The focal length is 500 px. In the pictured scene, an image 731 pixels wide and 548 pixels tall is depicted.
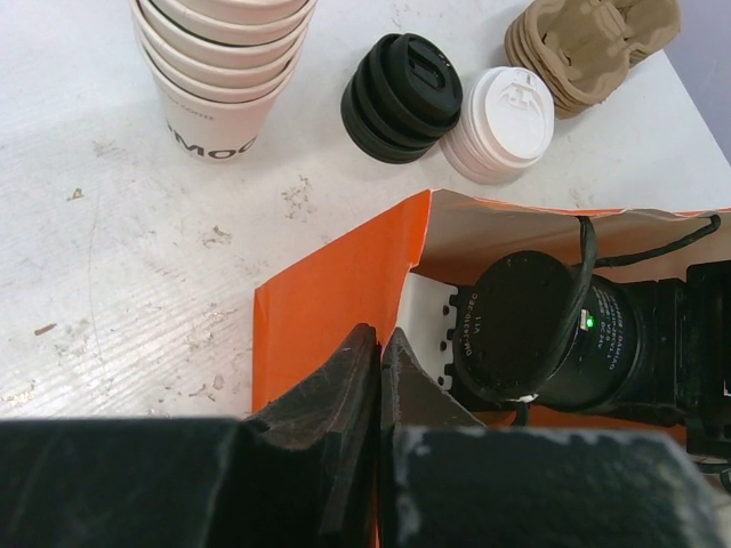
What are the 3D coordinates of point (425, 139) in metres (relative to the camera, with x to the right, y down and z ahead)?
(0.049, -0.109, 0.401)

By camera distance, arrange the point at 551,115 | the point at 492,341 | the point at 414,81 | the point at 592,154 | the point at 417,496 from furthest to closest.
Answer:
the point at 592,154 → the point at 551,115 → the point at 414,81 → the point at 492,341 → the point at 417,496

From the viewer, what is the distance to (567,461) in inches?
1.22

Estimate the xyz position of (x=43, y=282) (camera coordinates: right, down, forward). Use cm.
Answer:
(-20.8, 0.6, 33.3)

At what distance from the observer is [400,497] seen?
31mm

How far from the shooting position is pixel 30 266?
0.332 metres

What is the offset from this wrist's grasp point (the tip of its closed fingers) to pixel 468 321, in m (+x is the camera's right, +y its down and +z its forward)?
(0.036, 0.000, 0.045)

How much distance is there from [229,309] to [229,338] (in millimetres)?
21

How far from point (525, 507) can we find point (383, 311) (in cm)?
12.1

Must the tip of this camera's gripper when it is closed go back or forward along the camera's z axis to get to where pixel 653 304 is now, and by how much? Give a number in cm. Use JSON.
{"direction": "forward", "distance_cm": 3.7}

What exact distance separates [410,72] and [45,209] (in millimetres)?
270

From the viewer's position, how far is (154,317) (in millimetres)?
349

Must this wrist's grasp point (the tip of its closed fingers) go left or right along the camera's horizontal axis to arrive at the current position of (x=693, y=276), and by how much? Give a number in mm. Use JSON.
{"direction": "right", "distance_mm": 133}

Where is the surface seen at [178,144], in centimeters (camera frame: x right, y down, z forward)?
(-13.8, -9.7, 37.8)

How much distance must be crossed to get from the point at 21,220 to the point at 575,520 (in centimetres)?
39.1

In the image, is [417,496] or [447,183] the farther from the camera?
[447,183]

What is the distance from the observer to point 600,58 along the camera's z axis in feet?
1.528

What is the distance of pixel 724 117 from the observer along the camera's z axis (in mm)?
620

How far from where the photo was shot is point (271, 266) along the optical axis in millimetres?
382

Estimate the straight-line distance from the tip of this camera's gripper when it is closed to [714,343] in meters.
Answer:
0.141

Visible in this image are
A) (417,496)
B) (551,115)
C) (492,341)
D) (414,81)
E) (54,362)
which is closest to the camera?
(417,496)

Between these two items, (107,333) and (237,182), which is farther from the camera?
(237,182)

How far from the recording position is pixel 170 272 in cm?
35.9

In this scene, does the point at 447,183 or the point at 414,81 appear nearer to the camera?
the point at 414,81

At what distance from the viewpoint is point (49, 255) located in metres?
0.337

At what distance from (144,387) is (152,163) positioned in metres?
0.159

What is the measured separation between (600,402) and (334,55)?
1.207ft
